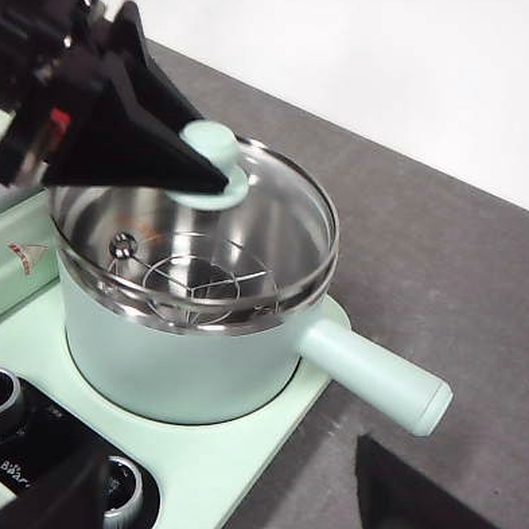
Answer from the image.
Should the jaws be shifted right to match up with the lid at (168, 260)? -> No
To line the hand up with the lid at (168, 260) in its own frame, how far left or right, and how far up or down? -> To line the gripper up with the lid at (168, 260) in its own frame, it should move 4.1 centimeters to the left and 3.7 centimeters down.
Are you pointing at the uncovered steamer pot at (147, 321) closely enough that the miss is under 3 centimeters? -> No
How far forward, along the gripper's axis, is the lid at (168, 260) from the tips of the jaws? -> Moving straight along its axis, the tool tip reaches the level of the lid at (168, 260) after 27.0 centimeters.
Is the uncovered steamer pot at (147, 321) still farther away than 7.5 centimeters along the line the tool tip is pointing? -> Yes
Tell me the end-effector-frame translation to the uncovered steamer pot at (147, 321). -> Using the gripper's own axes, the move from the fingertips to the uncovered steamer pot at (147, 321) is 4.1 centimeters to the left, 3.6 centimeters down and 16.3 centimeters forward.
